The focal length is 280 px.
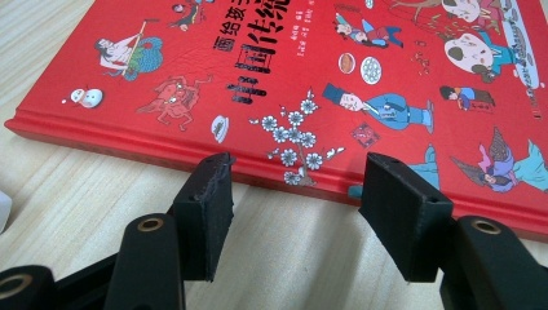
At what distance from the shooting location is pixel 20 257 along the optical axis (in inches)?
3.99

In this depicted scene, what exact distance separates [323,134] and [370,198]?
38 millimetres

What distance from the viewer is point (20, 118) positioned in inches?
4.52

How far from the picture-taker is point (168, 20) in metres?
0.142

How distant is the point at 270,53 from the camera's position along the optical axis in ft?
0.446

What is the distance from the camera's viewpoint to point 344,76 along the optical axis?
5.21 inches

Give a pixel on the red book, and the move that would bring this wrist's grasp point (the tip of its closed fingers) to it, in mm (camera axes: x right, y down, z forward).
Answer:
[323, 63], offset (14, -51, 21)

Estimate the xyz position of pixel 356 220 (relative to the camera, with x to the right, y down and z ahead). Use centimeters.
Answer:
(3.3, 2.6, 11.4)

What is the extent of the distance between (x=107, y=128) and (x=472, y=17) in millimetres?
196

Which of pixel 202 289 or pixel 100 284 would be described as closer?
pixel 100 284

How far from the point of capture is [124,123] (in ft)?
0.380

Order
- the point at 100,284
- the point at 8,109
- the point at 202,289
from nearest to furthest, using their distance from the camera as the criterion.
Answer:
1. the point at 100,284
2. the point at 202,289
3. the point at 8,109

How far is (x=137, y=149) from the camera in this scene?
11.3cm

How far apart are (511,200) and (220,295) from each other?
0.388ft

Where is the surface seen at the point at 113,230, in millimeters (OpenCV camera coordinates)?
(-62, 29, 107)

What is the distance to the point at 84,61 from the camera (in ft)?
0.421

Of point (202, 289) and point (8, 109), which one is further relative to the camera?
point (8, 109)

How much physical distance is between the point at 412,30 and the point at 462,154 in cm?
7.3
